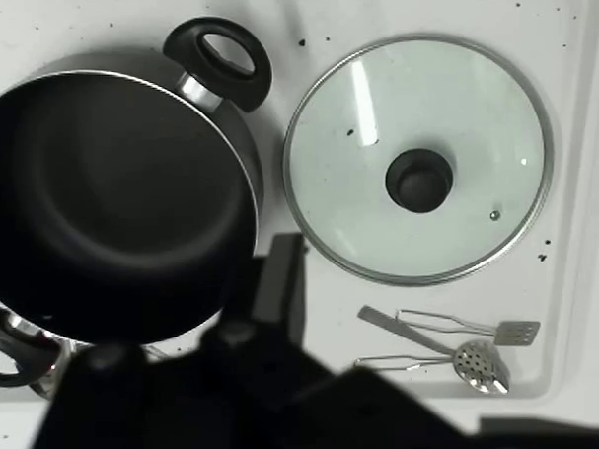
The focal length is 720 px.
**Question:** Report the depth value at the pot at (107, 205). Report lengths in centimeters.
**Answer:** roughly 72 cm

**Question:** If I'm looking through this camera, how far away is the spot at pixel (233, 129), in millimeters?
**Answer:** roughly 582 mm

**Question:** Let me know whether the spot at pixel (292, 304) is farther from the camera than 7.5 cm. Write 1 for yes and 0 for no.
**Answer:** 1

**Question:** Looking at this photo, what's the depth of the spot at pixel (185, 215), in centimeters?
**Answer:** roughly 71 cm

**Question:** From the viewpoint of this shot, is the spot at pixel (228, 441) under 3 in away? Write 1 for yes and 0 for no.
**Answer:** 0

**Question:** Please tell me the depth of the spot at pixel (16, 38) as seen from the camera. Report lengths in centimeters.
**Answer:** roughly 64 cm

